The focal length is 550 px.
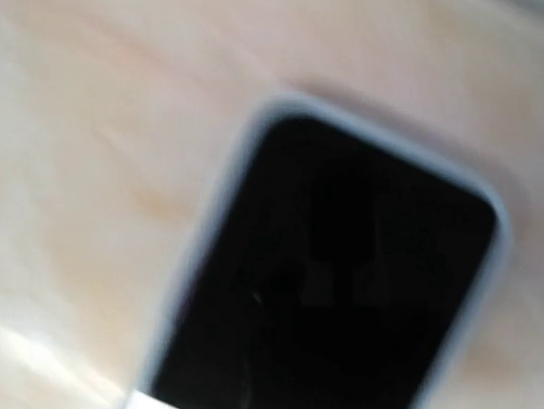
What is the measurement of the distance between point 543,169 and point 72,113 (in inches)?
5.47

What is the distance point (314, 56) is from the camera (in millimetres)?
152

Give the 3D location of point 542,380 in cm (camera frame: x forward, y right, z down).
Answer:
(14.8, 7.9, 5.2)

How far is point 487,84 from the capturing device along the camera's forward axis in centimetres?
14.8

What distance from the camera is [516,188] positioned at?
14.8cm

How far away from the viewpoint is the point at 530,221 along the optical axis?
14.7 cm

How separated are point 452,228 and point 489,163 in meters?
0.023

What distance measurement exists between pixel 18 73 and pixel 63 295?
0.070 metres

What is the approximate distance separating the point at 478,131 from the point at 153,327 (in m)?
0.109

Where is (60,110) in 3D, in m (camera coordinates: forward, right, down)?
(0.161, -0.064, -0.029)

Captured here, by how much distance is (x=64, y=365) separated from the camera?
16.3 cm

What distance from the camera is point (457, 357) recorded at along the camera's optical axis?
5.90 inches

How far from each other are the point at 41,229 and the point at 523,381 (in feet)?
0.496

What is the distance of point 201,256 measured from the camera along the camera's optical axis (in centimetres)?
15.6

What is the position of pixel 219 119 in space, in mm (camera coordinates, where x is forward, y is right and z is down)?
(156, -15, -24)

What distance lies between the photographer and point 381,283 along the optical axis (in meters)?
0.147

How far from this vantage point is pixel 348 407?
151 millimetres

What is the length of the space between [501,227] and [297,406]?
76mm
